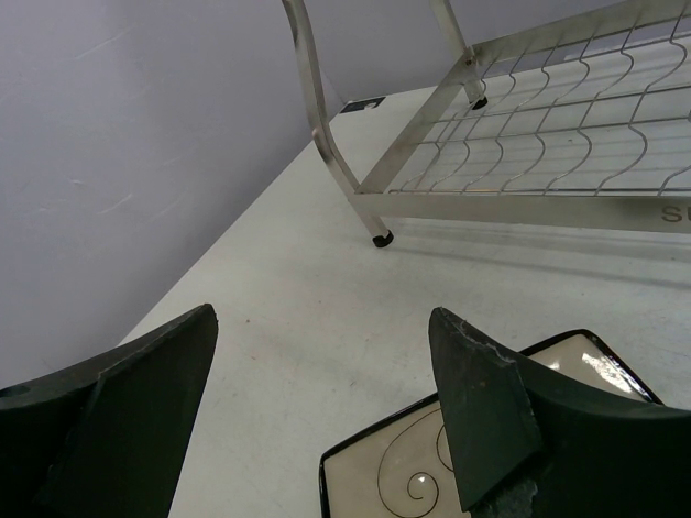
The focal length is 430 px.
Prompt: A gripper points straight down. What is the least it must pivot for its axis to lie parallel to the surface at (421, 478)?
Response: 88 degrees

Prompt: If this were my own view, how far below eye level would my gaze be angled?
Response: 34 degrees

